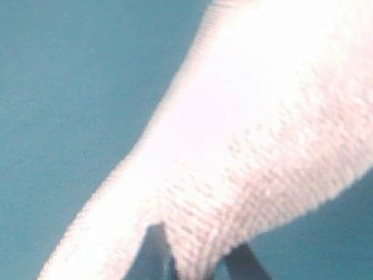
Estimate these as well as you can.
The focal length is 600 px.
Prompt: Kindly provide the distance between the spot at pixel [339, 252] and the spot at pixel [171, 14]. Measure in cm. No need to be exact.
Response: About 22 centimetres

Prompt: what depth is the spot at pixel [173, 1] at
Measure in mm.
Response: About 465 millimetres

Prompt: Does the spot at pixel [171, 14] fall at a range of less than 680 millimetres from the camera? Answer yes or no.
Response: Yes

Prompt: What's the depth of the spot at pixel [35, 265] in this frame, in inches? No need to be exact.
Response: About 18 inches

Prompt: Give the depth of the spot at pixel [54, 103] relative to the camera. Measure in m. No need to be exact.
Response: About 0.47 metres

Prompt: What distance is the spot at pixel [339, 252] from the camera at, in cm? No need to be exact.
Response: About 41 centimetres

